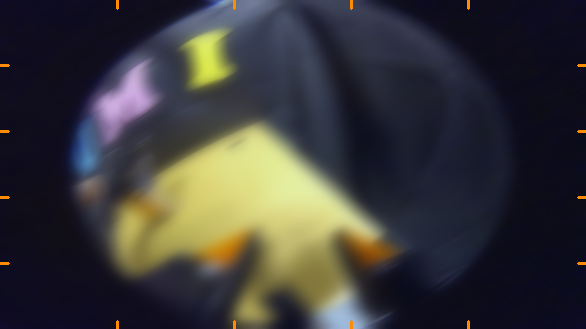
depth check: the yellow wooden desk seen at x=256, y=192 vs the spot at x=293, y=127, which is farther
spot at x=293, y=127
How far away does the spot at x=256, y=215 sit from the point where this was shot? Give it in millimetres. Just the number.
257
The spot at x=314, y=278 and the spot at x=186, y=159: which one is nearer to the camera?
spot at x=314, y=278
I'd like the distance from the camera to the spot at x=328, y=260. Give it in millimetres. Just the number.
163
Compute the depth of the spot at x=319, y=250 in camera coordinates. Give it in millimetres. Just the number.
179
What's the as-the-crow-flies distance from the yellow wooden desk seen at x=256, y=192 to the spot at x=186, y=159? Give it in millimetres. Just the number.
494
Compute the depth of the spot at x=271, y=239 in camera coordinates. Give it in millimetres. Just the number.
208
